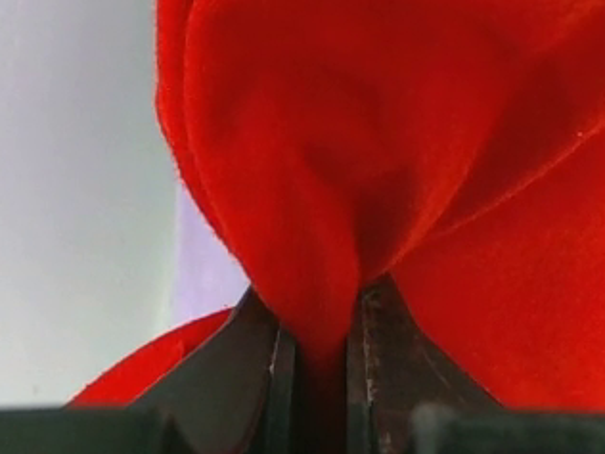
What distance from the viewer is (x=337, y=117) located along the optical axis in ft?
0.356

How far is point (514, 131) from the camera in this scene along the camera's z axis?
124mm

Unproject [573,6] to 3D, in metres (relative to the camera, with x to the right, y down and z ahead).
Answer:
(0.039, -0.032, 0.116)

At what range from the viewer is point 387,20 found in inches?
4.23

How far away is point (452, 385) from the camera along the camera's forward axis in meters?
0.088

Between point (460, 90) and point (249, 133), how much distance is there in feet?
0.107

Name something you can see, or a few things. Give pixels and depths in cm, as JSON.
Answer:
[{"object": "red t-shirt", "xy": [558, 73], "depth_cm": 12.2}]

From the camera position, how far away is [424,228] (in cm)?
12.1

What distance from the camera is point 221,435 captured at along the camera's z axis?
2.86 inches

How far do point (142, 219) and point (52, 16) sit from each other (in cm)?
13.9

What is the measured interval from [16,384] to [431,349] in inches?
16.67

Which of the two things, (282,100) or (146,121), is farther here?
(146,121)

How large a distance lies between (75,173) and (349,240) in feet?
1.296

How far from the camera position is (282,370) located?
3.74 inches

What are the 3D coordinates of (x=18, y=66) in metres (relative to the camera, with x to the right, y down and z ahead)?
(-0.150, -0.085, 0.437)

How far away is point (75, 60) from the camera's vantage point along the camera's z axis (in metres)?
0.465

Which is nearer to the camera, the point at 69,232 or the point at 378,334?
the point at 378,334

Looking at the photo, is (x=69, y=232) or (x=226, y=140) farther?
(x=69, y=232)
